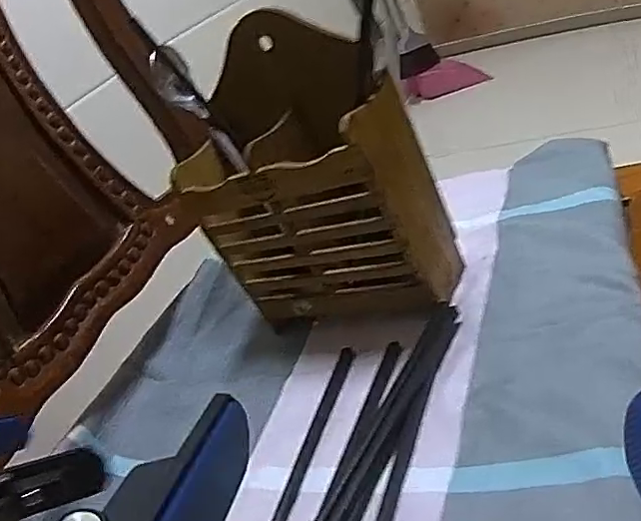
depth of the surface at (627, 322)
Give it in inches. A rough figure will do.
11in.
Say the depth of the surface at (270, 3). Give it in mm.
1409mm.
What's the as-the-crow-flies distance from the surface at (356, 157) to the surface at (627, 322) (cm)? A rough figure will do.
16cm.
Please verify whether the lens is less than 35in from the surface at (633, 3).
No.
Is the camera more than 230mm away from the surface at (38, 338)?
Yes.
